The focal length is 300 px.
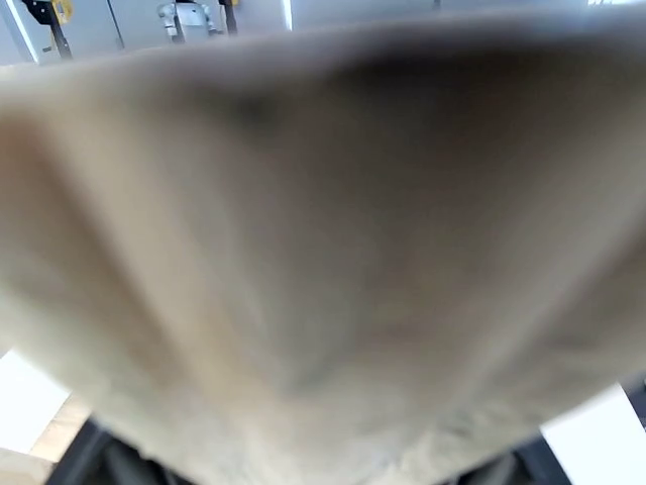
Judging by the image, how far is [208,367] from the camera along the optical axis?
100 mm

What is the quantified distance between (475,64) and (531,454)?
9.5 centimetres

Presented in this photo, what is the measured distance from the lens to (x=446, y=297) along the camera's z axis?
100 millimetres

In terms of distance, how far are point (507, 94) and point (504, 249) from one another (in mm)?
51

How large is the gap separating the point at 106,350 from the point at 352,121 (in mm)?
116

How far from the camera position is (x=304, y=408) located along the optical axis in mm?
95

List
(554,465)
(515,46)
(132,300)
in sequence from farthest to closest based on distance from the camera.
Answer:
(132,300) → (515,46) → (554,465)

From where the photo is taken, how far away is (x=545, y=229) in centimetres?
10.0

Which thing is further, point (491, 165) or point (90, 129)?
point (90, 129)

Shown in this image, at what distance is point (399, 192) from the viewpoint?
0.101 metres

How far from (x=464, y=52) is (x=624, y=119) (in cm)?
6.0

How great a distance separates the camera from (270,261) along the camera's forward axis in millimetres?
103

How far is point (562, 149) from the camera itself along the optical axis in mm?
96

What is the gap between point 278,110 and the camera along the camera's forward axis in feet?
0.376

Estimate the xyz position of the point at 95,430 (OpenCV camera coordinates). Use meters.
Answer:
(-0.061, 0.044, 0.082)

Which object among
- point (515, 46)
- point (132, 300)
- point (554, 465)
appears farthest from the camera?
point (132, 300)

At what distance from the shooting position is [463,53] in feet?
0.249

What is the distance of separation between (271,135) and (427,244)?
68mm

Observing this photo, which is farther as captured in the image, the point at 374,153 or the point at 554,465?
the point at 374,153

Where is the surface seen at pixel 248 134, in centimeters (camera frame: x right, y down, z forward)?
(-2.7, -4.8, 11.3)

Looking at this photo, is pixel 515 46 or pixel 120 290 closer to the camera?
pixel 515 46

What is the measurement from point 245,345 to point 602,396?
124 mm

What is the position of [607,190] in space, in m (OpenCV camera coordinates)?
(0.089, -0.023, 0.096)
